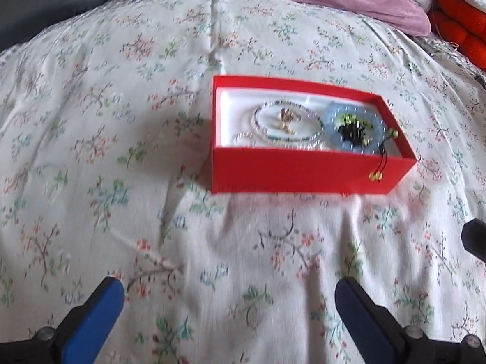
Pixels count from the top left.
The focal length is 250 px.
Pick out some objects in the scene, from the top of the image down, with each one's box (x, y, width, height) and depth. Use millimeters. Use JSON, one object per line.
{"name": "red box", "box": [211, 76, 206, 118], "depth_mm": 184}
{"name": "beaded bracelet", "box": [234, 100, 90, 49], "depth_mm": 215}
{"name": "gold jewelry piece", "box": [278, 108, 23, 27], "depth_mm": 210}

